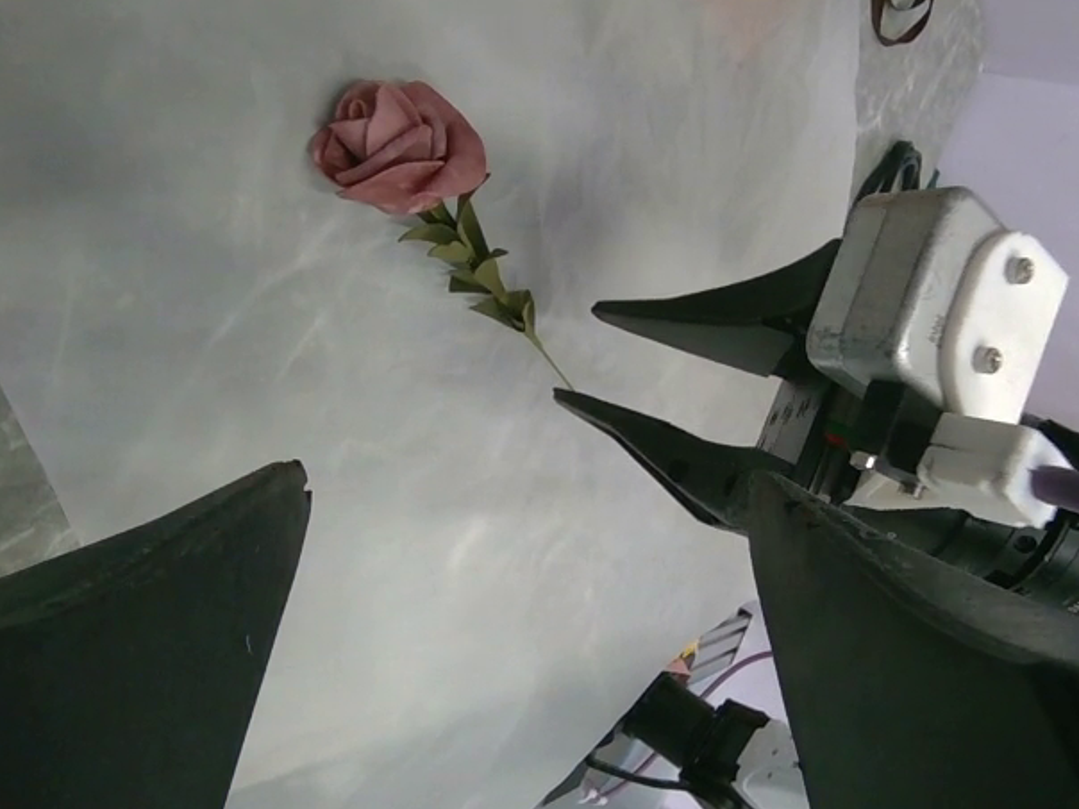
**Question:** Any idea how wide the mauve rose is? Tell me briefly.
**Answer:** Edge to edge, the mauve rose spans 4.6 centimeters.

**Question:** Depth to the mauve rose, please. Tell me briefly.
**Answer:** Measured from the camera, the mauve rose is 23.5 centimeters away.

